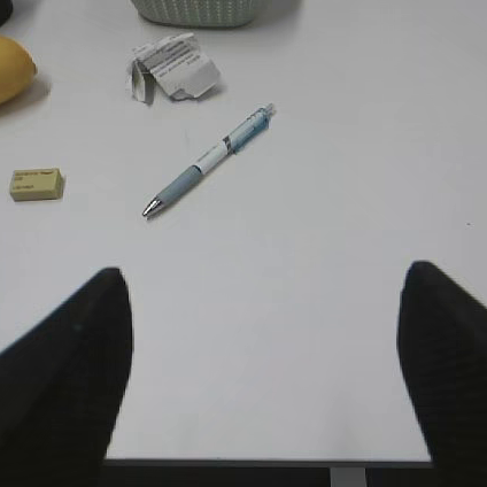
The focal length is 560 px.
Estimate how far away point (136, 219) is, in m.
0.40
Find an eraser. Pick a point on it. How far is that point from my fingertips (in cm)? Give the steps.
Where the fingertips would meet: pixel (269, 309), depth ≈ 12.1 cm
Eraser: pixel (37, 184), depth ≈ 40.3 cm
Ahead = object depth - fingertip depth = 40.3 - 12.1 = 28.2 cm
Right of the fingertips ≈ -16.8 cm
Down from the fingertips ≈ -3.0 cm
Total distance = √(ahead² + right² + down²) = √(28.2² + (-16.8)² + (-3.0)²) = 33.0 cm
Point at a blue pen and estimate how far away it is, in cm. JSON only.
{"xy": [209, 160], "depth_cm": 42.4}
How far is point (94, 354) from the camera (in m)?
0.10
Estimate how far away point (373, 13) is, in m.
0.56
